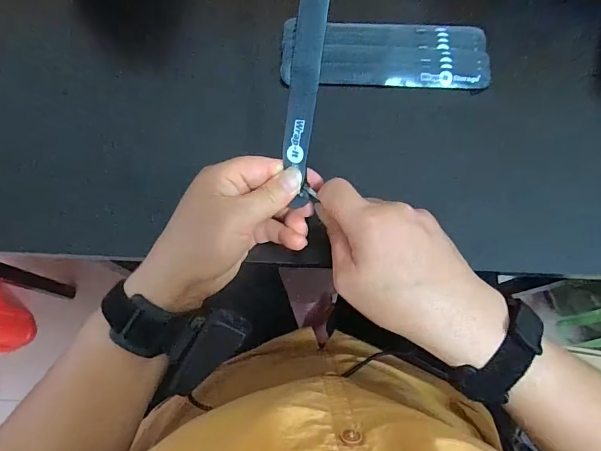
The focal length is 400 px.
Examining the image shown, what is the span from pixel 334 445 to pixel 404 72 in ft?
1.080

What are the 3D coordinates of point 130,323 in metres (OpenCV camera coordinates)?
(-0.112, 0.064, 0.265)

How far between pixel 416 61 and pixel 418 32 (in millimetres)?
39

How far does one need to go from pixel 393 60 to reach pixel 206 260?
27.0 cm

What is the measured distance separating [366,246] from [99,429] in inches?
8.67

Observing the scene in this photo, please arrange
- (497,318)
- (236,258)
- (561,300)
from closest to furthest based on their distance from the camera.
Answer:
(497,318), (236,258), (561,300)

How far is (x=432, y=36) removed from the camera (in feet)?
1.320

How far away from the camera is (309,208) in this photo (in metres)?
0.305

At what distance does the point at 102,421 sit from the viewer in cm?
27.7

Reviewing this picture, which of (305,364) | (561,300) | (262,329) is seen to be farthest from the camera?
(561,300)

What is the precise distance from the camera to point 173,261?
26.8 cm

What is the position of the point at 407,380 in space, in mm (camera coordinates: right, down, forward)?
(92, 132, 344)

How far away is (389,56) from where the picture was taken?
39.4cm

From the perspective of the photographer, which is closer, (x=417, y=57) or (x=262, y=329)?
(x=417, y=57)

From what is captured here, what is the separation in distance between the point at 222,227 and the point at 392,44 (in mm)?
261

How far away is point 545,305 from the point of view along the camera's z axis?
100.7 centimetres

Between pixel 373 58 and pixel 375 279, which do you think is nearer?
pixel 375 279

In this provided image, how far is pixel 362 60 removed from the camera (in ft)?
1.288

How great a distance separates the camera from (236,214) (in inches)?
10.77

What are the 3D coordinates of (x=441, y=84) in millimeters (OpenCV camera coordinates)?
(136, -136, 388)

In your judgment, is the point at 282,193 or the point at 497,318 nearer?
the point at 497,318

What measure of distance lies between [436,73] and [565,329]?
789 millimetres

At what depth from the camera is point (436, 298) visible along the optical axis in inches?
9.69
